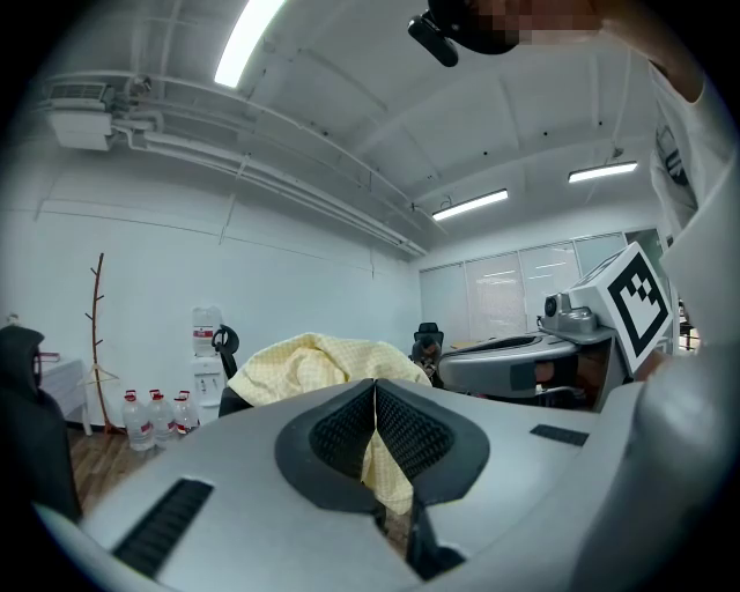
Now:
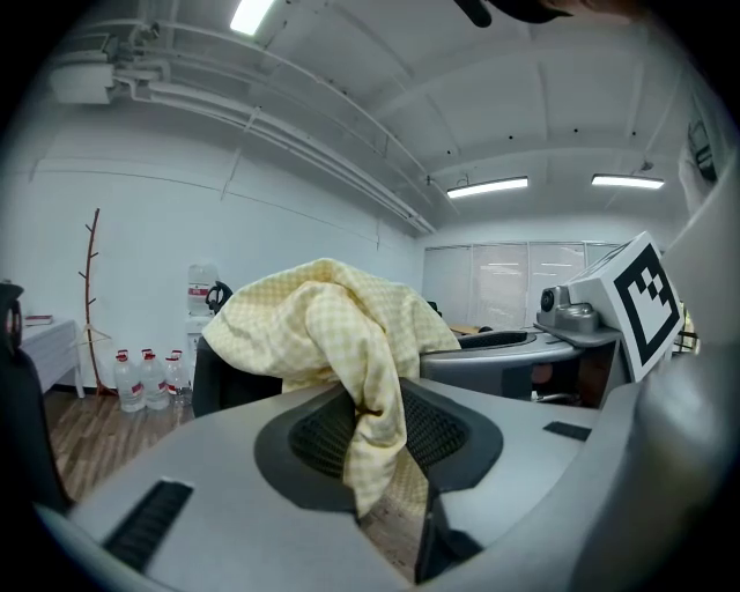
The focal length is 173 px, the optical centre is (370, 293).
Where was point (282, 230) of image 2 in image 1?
[280, 269]
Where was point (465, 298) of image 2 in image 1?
[465, 314]
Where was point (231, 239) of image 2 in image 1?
[232, 282]
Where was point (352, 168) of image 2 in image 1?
[340, 205]
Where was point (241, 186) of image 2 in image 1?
[237, 230]
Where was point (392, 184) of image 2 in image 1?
[380, 214]
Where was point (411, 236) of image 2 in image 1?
[404, 260]
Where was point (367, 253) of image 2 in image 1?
[363, 283]
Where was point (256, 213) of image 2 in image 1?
[253, 255]
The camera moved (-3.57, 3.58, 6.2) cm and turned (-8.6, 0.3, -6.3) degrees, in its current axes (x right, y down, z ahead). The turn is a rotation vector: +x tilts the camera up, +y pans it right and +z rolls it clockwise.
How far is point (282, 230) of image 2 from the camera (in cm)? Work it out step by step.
In image 1: (280, 269)
Lens distortion: too large to triangulate
Depth ~ 186.7 cm
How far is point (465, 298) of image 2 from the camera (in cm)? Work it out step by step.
In image 1: (465, 314)
Lens distortion: small
Corrected for the turn = (465, 314) rotated by (8.6, -0.3, 6.3) degrees = (461, 298)
Shift in x = 461 - 465 = -4 px, too small to triangulate
Depth ~ 317.3 cm
